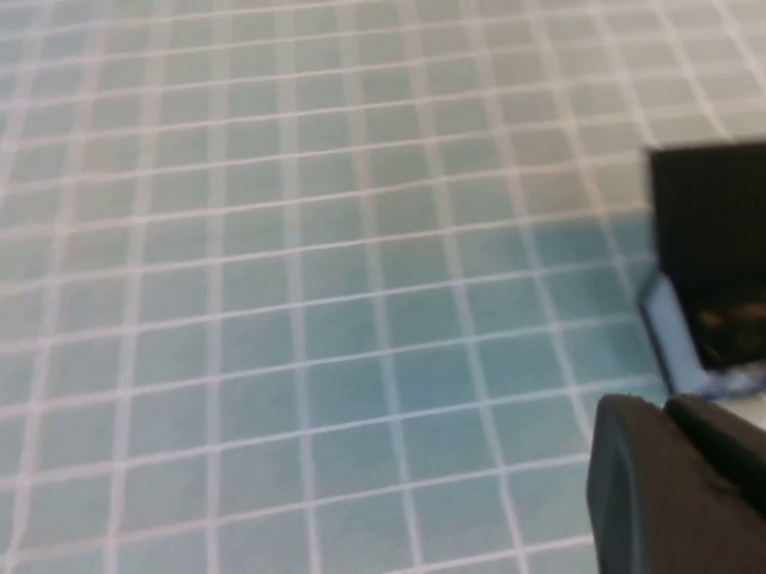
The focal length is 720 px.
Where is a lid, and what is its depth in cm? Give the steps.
Location: (709, 190)
Endpoints: (707, 147), (717, 285)
Size in the image = √((717 − 707)² + (285 − 147)²) = 138 px
Physical size ≈ 7.5 cm
Distance from the camera = focal length × physical size ÷ size in the image = 720 × 7.5 ÷ 138 = 39.1 cm
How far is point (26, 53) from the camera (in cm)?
58.1
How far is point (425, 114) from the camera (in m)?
0.51
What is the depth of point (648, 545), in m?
0.07
